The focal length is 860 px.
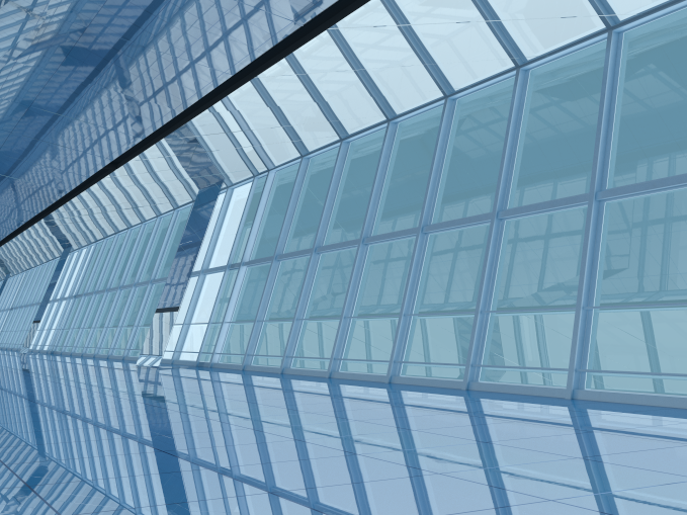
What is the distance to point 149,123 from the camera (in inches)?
495

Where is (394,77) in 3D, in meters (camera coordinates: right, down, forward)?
(0.69, -2.42, 11.73)

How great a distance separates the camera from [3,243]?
30239 mm

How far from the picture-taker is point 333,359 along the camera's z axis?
15.5m

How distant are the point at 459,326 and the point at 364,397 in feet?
100

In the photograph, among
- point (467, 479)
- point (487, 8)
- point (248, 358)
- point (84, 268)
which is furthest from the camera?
point (84, 268)

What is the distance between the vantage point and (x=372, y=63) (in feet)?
34.3

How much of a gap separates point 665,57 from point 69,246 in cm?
3555

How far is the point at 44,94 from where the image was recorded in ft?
39.4

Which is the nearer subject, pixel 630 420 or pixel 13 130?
pixel 630 420

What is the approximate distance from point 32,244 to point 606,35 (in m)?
26.3

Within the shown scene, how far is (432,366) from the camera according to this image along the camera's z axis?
4016cm

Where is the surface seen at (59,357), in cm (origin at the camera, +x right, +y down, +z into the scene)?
(-964, 315, 3180)

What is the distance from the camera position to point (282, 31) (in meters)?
8.43

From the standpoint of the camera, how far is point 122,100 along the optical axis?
11667mm

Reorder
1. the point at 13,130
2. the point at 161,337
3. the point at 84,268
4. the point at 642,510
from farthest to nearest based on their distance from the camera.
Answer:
the point at 84,268, the point at 161,337, the point at 13,130, the point at 642,510

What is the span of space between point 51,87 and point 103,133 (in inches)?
76.9

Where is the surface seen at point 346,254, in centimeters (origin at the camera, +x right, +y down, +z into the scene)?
(13, -21, 3944)

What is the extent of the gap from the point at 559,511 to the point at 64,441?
4.34 m

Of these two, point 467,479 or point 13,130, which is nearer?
point 467,479

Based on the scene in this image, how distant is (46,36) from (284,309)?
29253 millimetres

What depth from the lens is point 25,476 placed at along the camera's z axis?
221 inches

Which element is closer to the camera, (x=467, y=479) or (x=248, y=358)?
(x=467, y=479)
